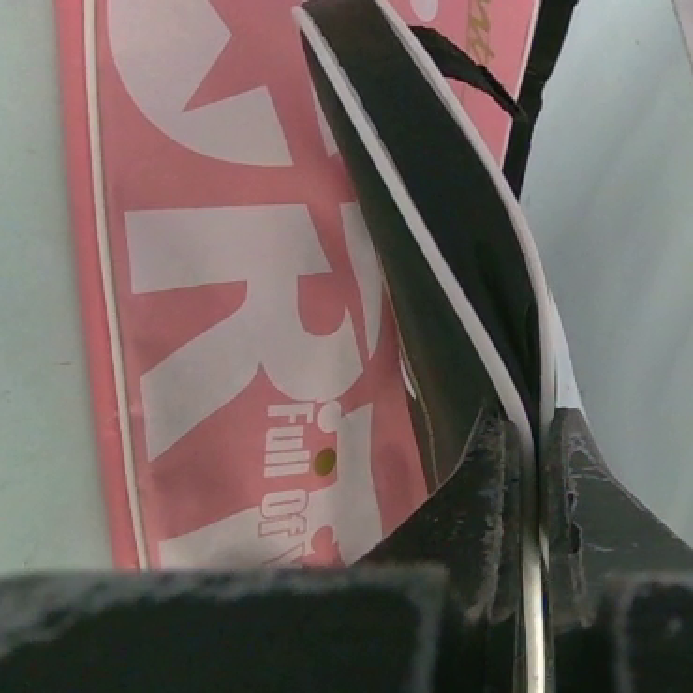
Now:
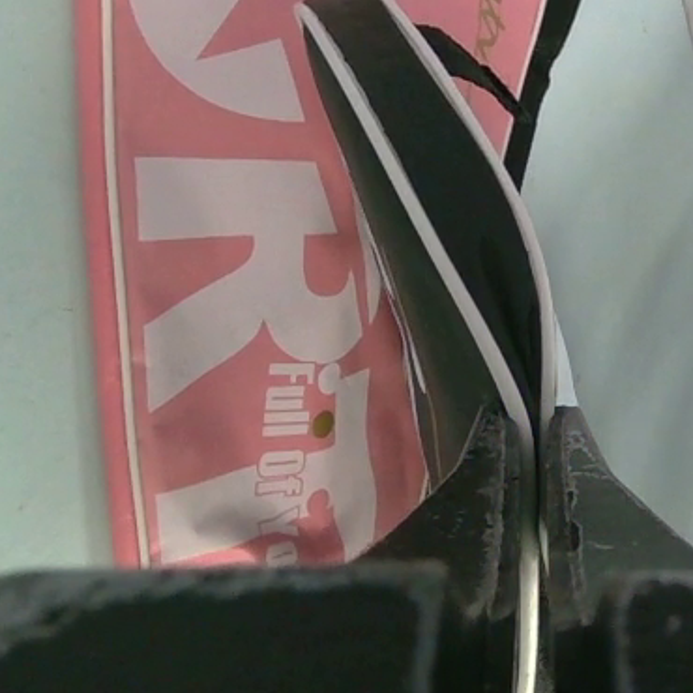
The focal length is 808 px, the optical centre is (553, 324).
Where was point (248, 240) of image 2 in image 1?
[241, 285]
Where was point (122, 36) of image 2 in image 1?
[107, 94]
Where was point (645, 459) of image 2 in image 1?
[652, 469]
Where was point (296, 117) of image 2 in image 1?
[285, 161]
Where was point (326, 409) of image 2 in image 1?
[328, 446]
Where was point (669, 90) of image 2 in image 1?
[664, 101]
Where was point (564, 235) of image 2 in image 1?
[562, 253]
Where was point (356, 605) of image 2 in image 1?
on the gripper
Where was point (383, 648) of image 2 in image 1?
on the gripper
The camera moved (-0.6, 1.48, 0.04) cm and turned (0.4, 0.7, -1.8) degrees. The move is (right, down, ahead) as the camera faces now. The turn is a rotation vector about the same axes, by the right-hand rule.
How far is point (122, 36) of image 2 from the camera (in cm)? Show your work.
In image 1: (107, 94)
Lens distortion: small
Corrected for the turn = (107, 94) rotated by (-0.4, -0.7, 1.8) degrees = (102, 84)
Disparity in y = 84 - 36 = 48 px
Pixels from centre = 84 - 324 = -240 px
Depth = (focal length * move down - pixels from centre * move ahead) / disparity = (808 * 1.48 - (-240) * 0.04) / 48 = (1195.84 - (-9.6)) / 48 = 1205.44 / 48 = 25.1 cm
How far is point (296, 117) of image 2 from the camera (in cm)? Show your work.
In image 1: (285, 161)
Lens distortion: small
Corrected for the turn = (285, 161) rotated by (-0.4, -0.7, 1.8) degrees = (280, 158)
Disparity in y = 158 - 117 = 41 px
Pixels from centre = 158 - 324 = -166 px
Depth = (focal length * move down - pixels from centre * move ahead) / disparity = (808 * 1.48 - (-166) * 0.04) / 41 = (1195.84 - (-6.64)) / 41 = 1202.48 / 41 = 29.3 cm
